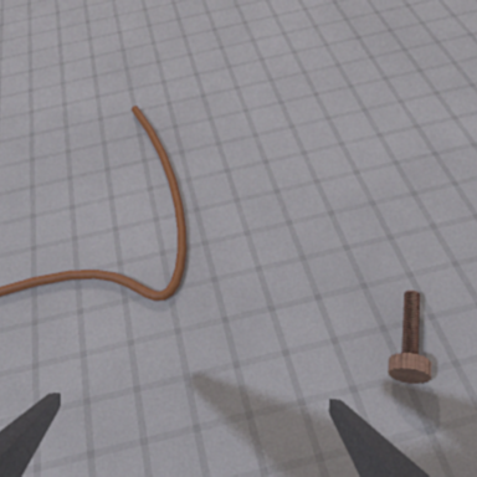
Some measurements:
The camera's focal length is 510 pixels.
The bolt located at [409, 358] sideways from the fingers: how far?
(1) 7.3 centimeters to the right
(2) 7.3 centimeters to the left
1
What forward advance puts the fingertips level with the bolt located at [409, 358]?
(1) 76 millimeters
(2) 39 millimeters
2
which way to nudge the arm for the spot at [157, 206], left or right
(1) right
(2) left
2
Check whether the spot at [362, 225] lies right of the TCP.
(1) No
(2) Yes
2
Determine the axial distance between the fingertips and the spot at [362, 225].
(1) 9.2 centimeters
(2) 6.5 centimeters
1
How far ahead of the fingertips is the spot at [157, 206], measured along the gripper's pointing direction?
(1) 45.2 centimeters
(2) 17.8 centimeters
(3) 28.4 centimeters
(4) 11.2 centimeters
4
